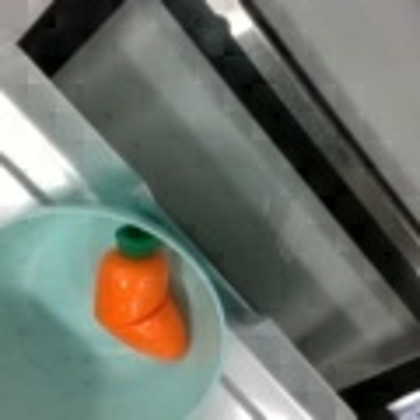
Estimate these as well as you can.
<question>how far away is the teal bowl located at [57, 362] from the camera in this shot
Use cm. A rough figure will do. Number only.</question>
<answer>30</answer>
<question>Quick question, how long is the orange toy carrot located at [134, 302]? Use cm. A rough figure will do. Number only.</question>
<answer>6</answer>
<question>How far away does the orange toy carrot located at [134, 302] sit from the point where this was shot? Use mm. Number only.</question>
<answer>251</answer>
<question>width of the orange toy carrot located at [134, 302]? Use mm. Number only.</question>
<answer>36</answer>
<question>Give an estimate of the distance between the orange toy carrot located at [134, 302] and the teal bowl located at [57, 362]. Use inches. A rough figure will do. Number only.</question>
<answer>3</answer>
